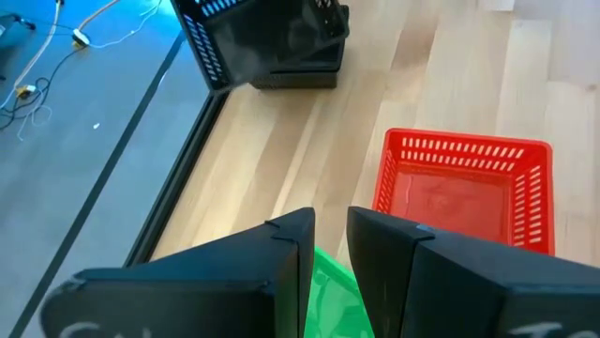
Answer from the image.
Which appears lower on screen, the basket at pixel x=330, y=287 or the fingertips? The basket at pixel x=330, y=287
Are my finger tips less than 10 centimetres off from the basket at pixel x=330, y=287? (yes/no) No
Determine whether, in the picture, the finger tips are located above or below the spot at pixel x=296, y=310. Above
